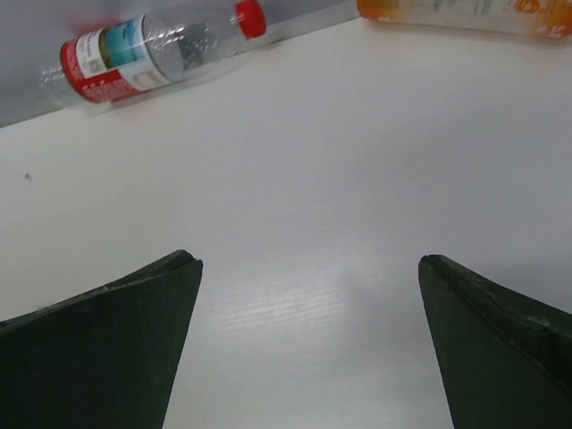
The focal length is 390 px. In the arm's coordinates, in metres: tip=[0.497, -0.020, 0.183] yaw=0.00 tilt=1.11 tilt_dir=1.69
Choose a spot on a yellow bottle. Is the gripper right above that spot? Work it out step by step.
Yellow bottle: pixel (542, 18)
Where the gripper would land: (362, 281)
Error right in the image ≈ 0.143 m
Error up in the image ≈ 0.188 m
Image right, in the arm's axes = (cos(yaw), sin(yaw)) = (cos(0.00), sin(0.00)) = (1.000, 0.000)
Image up, in the arm's axes = (-sin(yaw), cos(yaw)) = (0.000, 1.000)
Move = error right * image right + error up * image up = 0.143 * (1.000, 0.000) + 0.188 * (0.000, 1.000) = (0.143, 0.188) m
New position = tip + move = (0.497, -0.020) + (0.143, 0.188) = (0.640, 0.168) m
Distance to move = sqrt(0.143^2 + 0.188^2) = 0.236 m
Lined up (within 0.02 m)? 0.236 >= 0.02, so no
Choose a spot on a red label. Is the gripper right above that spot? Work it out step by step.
Red label: pixel (103, 88)
Where the gripper would land: (362, 281)
Error right in the image ≈ -0.240 m
Error up in the image ≈ 0.182 m
Image right, in the arm's axes = (cos(yaw), sin(yaw)) = (cos(0.00), sin(0.00)) = (1.000, 0.000)
Image up, in the arm's axes = (-sin(yaw), cos(yaw)) = (0.000, 1.000)
Move = error right * image right + error up * image up = -0.240 * (1.000, 0.000) + 0.182 * (0.000, 1.000) = (-0.240, 0.182) m
New position = tip + move = (0.497, -0.020) + (-0.240, 0.182) = (0.257, 0.162) m
Distance to move = sqrt((-0.240)^2 + 0.182^2) = 0.301 m
Lined up (within 0.02 m)? 0.301 >= 0.02, so no
